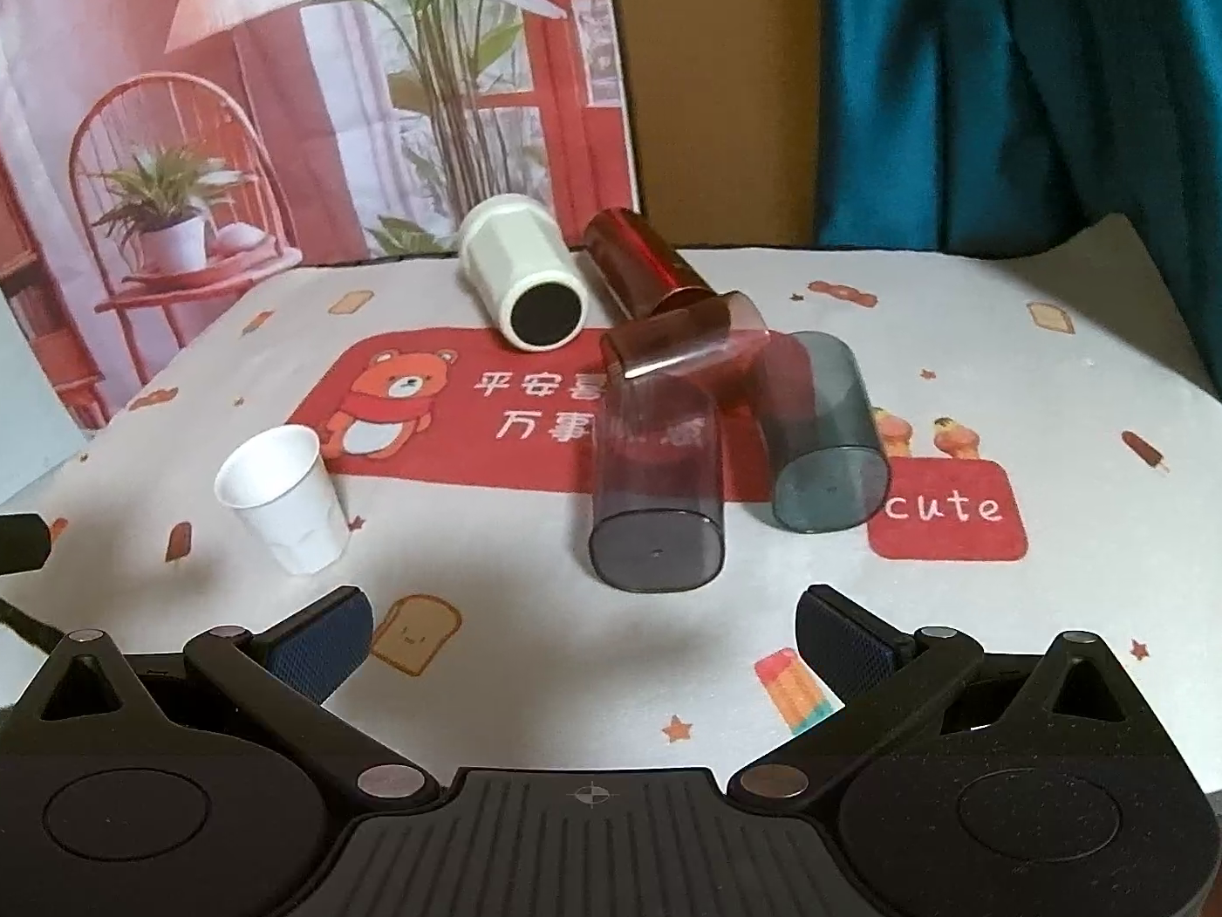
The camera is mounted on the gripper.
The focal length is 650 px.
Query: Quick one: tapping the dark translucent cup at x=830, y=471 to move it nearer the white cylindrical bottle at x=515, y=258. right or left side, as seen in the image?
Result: right
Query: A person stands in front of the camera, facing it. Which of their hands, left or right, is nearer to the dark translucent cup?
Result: left
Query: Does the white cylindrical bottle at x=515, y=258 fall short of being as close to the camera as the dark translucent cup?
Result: yes
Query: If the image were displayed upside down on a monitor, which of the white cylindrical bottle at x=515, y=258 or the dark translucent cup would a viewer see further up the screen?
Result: the dark translucent cup
